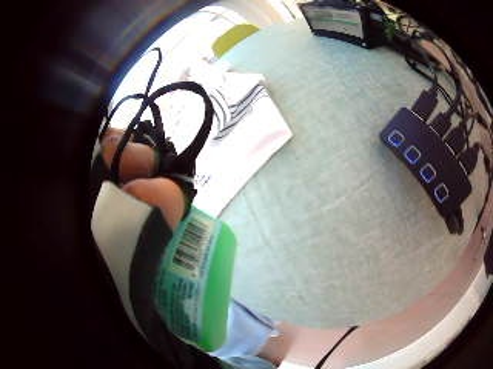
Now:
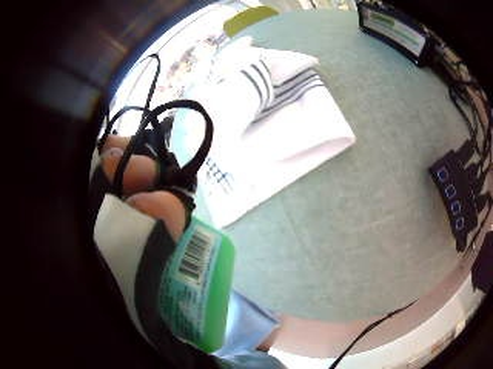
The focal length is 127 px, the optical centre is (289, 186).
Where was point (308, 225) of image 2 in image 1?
[265, 215]
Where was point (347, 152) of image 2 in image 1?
[287, 145]
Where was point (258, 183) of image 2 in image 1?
[227, 184]
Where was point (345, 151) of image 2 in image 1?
[286, 144]
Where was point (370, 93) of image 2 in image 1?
[309, 88]
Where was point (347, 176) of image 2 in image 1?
[290, 165]
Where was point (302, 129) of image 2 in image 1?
[251, 134]
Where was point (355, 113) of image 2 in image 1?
[294, 110]
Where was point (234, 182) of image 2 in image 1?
[213, 185]
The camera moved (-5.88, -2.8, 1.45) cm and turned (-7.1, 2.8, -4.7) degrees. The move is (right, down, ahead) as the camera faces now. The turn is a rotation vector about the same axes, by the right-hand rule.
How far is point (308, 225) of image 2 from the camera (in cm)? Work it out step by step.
Match in image 1: (265, 215)
Lens distortion: small
With the camera's turn undone = (265, 215) rotated by (7.1, -2.8, 4.7) degrees = (257, 197)
Shift in x = 257 - 308 = -51 px
Pixels from centre = 257 - 289 = -32 px
Depth = (focal length × move right - pixels from centre × move ahead) / shift = (127 × (-5.88) - (-32) × 1.45) / (-51) = (-746.76 - (-46.4)) / (-51) = -700.36 / (-51) = 13.7 cm
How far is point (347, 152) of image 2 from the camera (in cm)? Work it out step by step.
Match in image 1: (287, 145)
Lens distortion: too large to triangulate
Depth ≈ 11.2 cm
